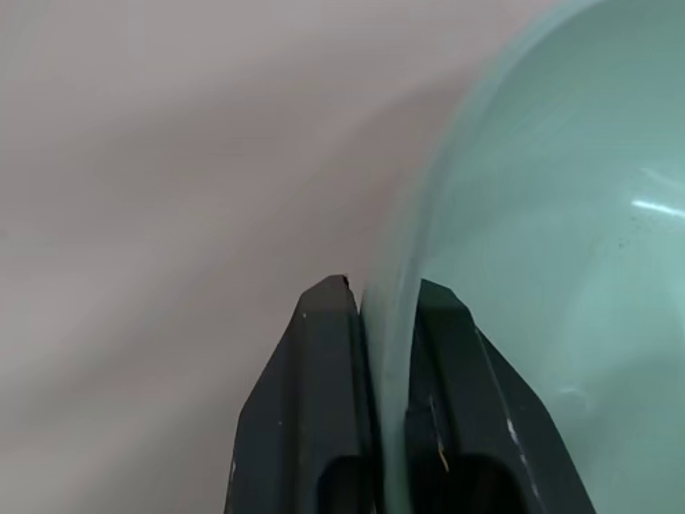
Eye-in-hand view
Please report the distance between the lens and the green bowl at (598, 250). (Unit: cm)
That's 13.1 cm.
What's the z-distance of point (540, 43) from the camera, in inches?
Looks like 2.9 in.
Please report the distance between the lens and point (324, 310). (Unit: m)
Estimated at 0.074 m.
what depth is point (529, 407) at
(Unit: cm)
The depth is 6.6 cm.
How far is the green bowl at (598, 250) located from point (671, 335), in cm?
Roughly 2.9 cm in a straight line.
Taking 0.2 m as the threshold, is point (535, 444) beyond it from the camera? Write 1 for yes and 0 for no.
0
